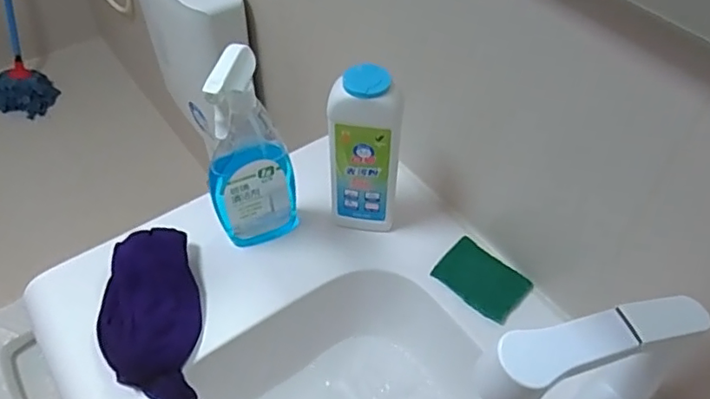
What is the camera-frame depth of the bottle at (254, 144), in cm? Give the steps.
Opposite edges: (225, 48), (272, 239)
True span across the line of sight ≈ 20.9 cm
Span in the image = √((272 - 225)² + (239 - 48)²) = 197 px
Focal length ≈ 570 px
Distance = focal length · true span / span in the image = 570 · 20.9 / 197 = 60.5 cm
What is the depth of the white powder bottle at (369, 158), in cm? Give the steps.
Opposite edges: (368, 63), (354, 228)
True span across the line of sight ≈ 18.5 cm
Span in the image = √((368 - 354)² + (228 - 63)²) = 166 px
Distance = focal length · true span / span in the image = 570 · 18.5 / 166 = 63.5 cm
